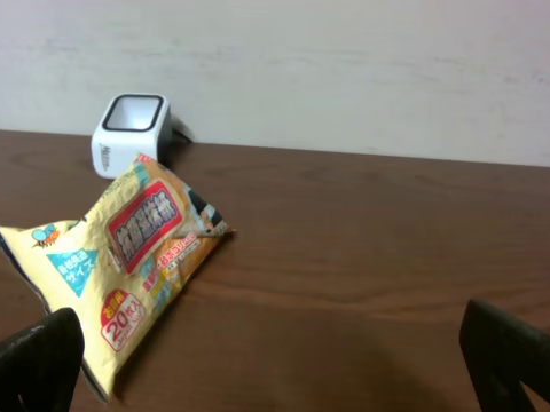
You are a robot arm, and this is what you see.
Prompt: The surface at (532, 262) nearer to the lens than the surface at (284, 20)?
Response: Yes

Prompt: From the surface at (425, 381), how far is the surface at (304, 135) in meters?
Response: Around 0.426 metres

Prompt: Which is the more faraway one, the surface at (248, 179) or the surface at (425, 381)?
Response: The surface at (248, 179)

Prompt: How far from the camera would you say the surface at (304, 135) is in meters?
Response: Around 0.613 metres

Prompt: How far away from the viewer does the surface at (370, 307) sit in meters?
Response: Around 0.326 metres

